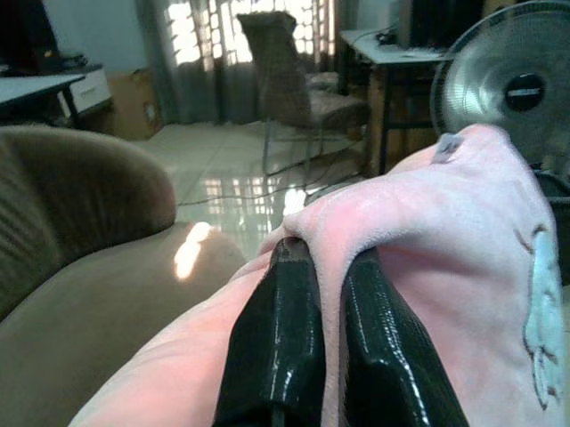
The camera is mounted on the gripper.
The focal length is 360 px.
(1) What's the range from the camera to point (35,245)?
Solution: ~80.0 centimetres.
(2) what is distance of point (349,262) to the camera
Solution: ~7.5 centimetres.
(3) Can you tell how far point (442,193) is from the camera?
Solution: ~12.0 centimetres.
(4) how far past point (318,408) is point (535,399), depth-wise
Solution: ~7.0 centimetres.
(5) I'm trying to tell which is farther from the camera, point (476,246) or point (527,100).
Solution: Point (527,100).
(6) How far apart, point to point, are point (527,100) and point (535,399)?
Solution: ~102.9 centimetres.
